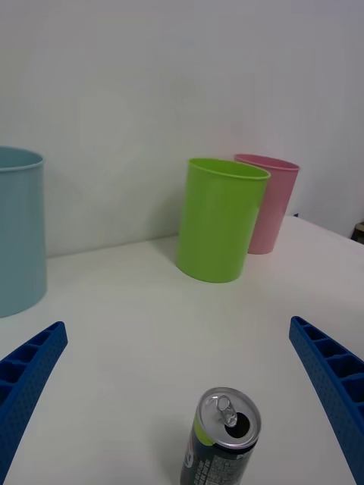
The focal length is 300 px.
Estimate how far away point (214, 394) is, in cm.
25.5
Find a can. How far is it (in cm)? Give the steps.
Position in the image: (221, 443)
Edges: (190, 432), (253, 448)
Span in pixels = √((253 − 190)² + (448 − 432)²) = 65 px
Physical span ≈ 5.2 cm
Depth = focal length × physical span ÷ span in pixels = 300 × 5.2 ÷ 65 = 24.0 cm
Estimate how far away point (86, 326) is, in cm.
45.4
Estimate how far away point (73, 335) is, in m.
0.434
